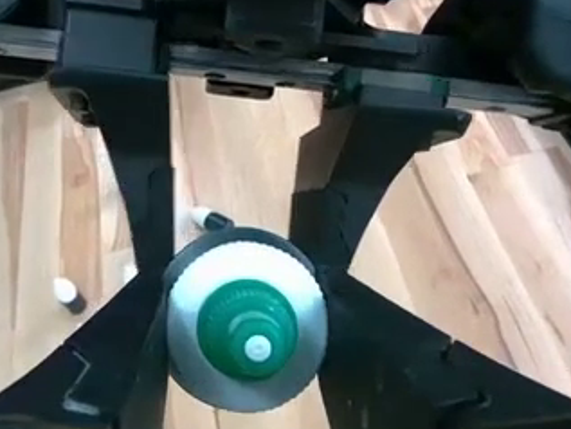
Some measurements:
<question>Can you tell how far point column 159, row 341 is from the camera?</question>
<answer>8.4 cm.</answer>
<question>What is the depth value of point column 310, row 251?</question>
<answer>16.3 cm.</answer>
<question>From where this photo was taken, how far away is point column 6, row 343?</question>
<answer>50.9 cm.</answer>
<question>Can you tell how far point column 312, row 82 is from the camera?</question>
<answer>16.6 cm.</answer>
